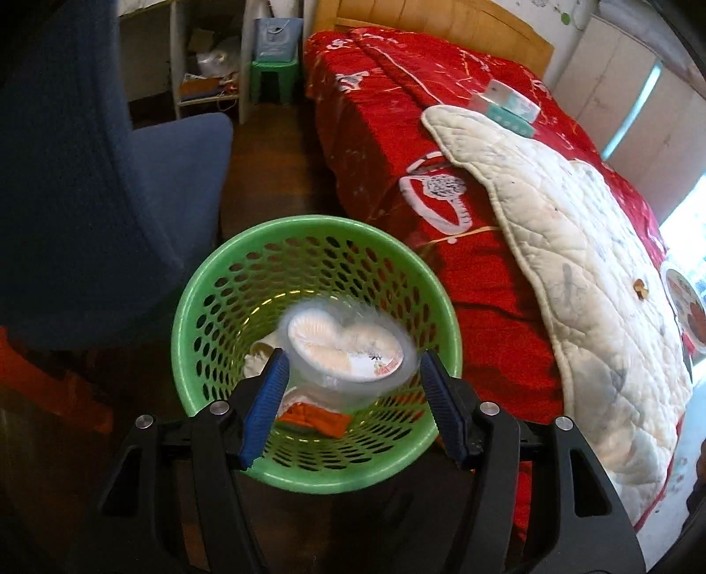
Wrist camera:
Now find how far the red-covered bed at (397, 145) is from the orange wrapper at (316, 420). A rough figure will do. 455 millimetres.
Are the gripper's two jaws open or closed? The two jaws are open, with a wide gap between them.
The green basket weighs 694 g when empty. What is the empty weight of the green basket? 694 g
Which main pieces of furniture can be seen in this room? Bed, chair, stool, shelves
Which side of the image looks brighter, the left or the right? The right side
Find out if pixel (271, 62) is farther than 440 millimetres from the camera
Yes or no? Yes.
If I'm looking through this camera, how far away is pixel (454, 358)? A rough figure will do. 242 millimetres.
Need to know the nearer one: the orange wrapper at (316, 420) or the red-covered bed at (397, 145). The orange wrapper.
